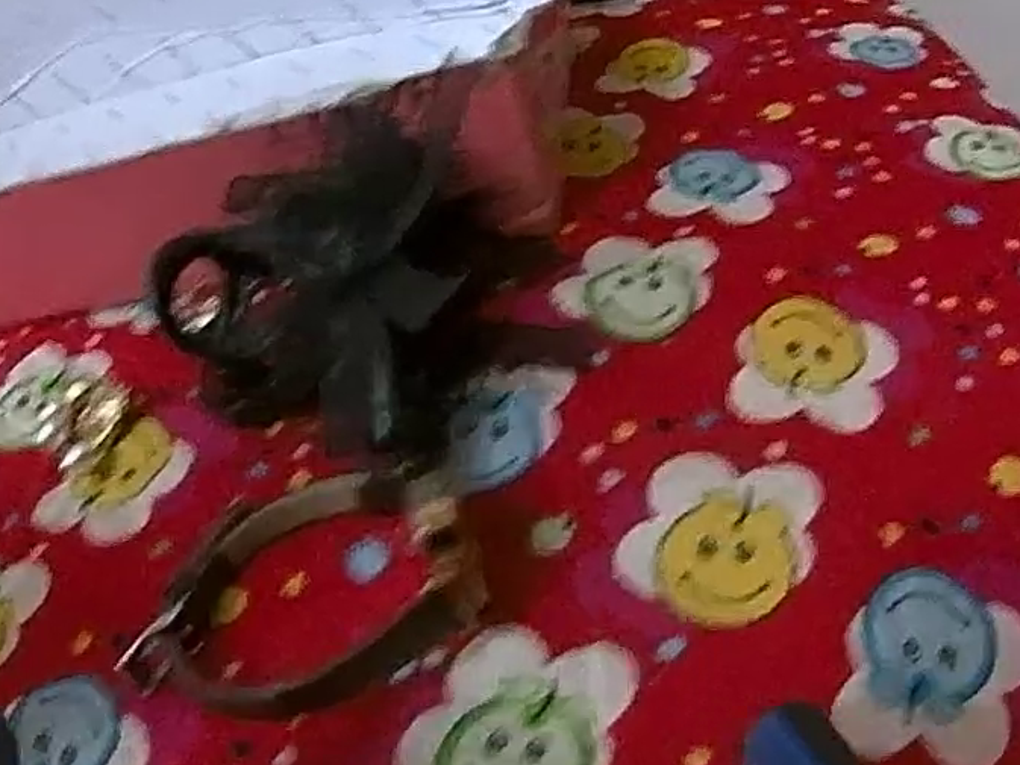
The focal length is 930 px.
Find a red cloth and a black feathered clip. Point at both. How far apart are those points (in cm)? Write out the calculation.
Red cloth: at (905, 337), depth ≈ 18.5 cm
Black feathered clip: at (341, 296), depth ≈ 18.9 cm
Difference in the image plane ≈ 12.7 cm
Depth difference = 18.9 - 18.5 = 0.4 cm
Distance = sqrt(difference in the image plane^2 + depth difference^2) = sqrt(12.7^2 + 0.4^2) = 12.7 cm
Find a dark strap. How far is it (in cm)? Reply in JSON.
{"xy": [450, 597], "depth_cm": 15.4}
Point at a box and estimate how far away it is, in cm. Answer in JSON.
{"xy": [81, 84], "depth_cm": 38.5}
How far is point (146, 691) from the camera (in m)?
0.17
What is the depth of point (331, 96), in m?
0.32
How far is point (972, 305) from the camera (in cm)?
18.6
